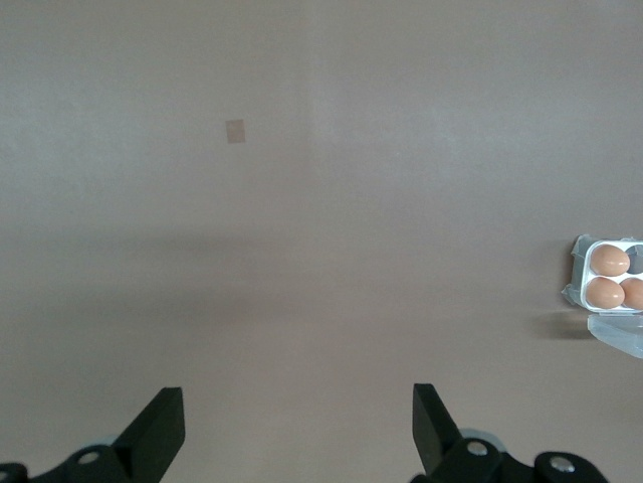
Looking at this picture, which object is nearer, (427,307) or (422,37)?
(422,37)

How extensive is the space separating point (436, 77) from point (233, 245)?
0.35 m

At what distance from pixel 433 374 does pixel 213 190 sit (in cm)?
41.3

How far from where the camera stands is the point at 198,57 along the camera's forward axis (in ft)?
1.63

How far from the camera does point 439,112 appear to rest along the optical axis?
51.3 cm

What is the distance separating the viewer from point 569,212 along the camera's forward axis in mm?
538

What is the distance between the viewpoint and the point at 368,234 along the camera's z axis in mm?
539

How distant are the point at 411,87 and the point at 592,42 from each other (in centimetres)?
24.0

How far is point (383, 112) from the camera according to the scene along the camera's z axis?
0.51m

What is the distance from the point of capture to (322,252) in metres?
0.54

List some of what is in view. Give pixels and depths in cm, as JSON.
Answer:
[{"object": "box", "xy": [582, 270], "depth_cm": 52.8}]

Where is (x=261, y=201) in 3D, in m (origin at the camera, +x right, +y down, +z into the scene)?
(-0.085, -0.060, 0.529)

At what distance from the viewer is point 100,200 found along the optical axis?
0.53 metres

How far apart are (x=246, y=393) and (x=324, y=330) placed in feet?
0.50

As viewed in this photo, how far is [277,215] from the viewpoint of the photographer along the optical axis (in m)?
0.53

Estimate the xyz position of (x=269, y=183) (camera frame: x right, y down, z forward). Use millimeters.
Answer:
(-74, -84, 525)

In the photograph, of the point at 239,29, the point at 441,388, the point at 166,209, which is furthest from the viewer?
the point at 441,388
